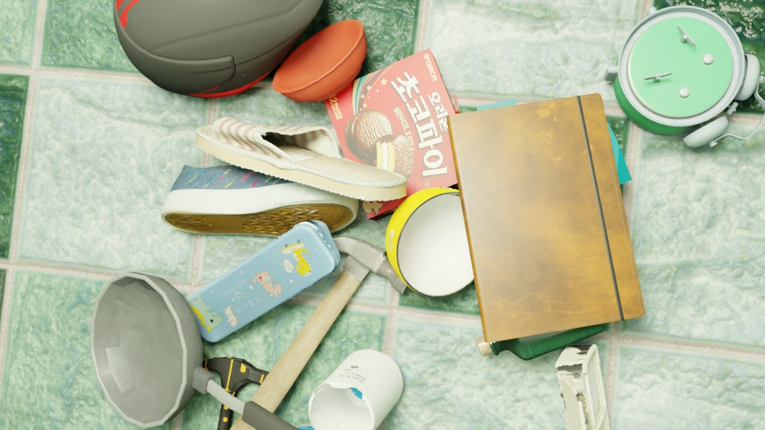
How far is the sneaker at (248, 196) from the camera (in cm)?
76.6
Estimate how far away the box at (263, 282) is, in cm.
74.2
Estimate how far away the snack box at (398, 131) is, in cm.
75.4
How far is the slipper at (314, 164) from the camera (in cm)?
71.0
